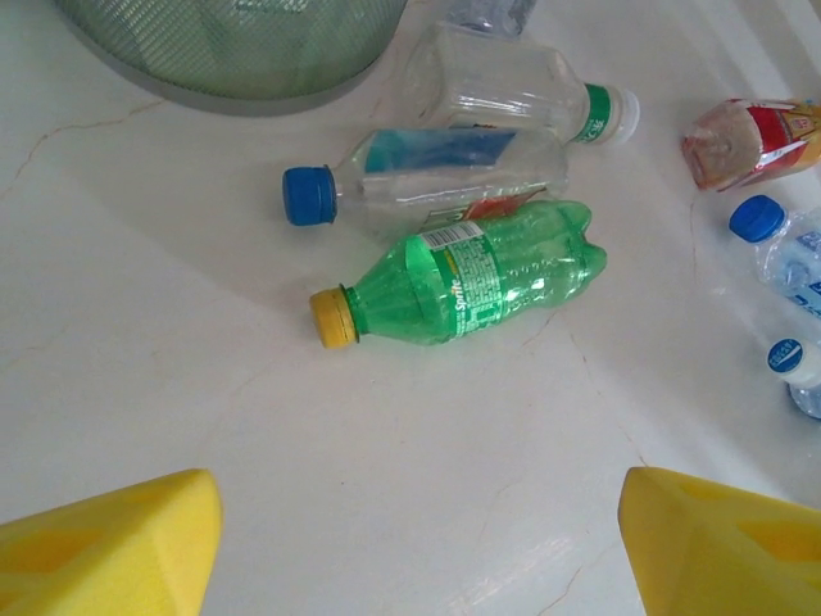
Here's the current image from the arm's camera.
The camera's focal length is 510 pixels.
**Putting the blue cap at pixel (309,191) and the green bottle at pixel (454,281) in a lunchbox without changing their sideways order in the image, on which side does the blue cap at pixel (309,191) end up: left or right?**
Left.

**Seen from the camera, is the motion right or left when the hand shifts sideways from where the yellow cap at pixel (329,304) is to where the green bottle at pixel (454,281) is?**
Right.

